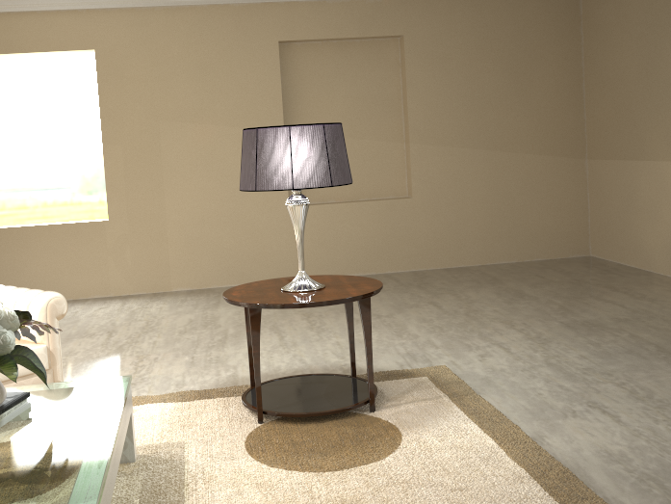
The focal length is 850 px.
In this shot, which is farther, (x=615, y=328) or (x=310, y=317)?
(x=310, y=317)

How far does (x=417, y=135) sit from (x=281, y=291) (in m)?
3.76

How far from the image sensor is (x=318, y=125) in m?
3.35

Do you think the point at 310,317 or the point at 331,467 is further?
the point at 310,317

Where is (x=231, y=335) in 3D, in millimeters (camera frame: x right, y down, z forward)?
(-621, 498, 5102)

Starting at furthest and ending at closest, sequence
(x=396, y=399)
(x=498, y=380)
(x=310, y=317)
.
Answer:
(x=310, y=317) > (x=498, y=380) > (x=396, y=399)

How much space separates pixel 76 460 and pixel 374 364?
3.19 meters

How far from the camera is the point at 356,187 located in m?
7.14

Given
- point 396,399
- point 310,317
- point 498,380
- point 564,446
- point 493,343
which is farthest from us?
point 310,317

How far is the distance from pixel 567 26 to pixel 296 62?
2.30 m

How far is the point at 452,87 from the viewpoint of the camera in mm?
7030

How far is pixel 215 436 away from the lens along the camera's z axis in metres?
3.31

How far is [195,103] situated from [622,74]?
333 centimetres

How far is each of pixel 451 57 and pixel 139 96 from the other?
256 cm

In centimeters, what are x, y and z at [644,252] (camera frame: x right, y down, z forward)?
(233, 0, 652)

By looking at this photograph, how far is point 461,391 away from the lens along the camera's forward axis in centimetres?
370

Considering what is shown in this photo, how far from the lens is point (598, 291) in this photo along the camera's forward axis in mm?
5810

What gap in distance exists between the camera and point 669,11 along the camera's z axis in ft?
19.3

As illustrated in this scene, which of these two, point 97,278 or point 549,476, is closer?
point 549,476

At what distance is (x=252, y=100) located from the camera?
22.2ft

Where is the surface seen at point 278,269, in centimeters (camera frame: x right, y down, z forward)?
(-46, 14, 696)

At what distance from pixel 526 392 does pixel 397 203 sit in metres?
3.53

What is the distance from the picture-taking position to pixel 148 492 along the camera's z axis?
280 centimetres
